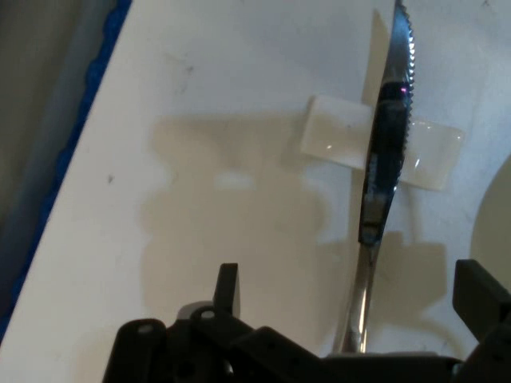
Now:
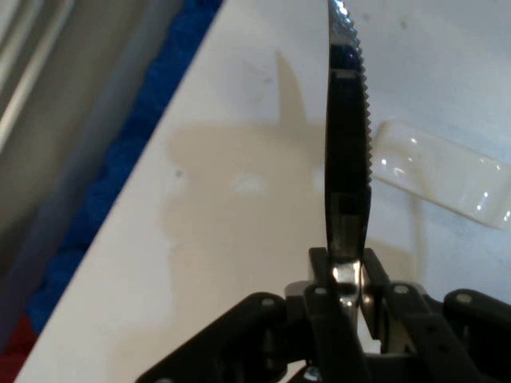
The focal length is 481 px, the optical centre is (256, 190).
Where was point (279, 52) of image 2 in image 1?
[195, 37]
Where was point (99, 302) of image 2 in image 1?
[50, 321]
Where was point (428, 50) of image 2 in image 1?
[346, 16]
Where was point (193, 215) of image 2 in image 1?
[133, 219]
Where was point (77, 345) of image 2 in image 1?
[35, 367]
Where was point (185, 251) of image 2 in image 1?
[130, 257]
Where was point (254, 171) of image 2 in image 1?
[188, 164]
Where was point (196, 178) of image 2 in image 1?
[129, 180]
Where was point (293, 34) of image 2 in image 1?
[207, 16]
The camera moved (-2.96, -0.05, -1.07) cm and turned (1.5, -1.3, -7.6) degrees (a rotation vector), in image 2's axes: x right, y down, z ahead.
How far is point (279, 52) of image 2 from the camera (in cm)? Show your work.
Match in image 1: (195, 37)
Lens distortion: small
With the camera's turn undone = (195, 37) rotated by (-1.5, 1.3, 7.6) degrees = (226, 45)
Disparity in x = 226 - 279 = -53 px
Pixels from centre = 226 - 256 = -30 px
Depth = (focal length · move right - pixels from centre · move ahead) / disparity = (481 · (-2.96) - (-30) · (-1.07)) / (-53) = (-1423.76 - 32.1) / (-53) = -1455.86 / (-53) = 27.5 cm
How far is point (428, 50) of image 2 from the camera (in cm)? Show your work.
Match in image 1: (346, 16)
Lens distortion: small
With the camera's turn undone = (346, 16) rotated by (-1.5, 1.3, 7.6) degrees = (378, 43)
Disparity in x = 378 - 428 = -50 px
Pixels from centre = 378 - 256 = 122 px
Depth = (focal length · move right - pixels from centre · move ahead) / disparity = (481 · (-2.96) - 122 · (-1.07)) / (-50) = (-1423.76 - (-130.54)) / (-50) = -1293.22 / (-50) = 25.9 cm
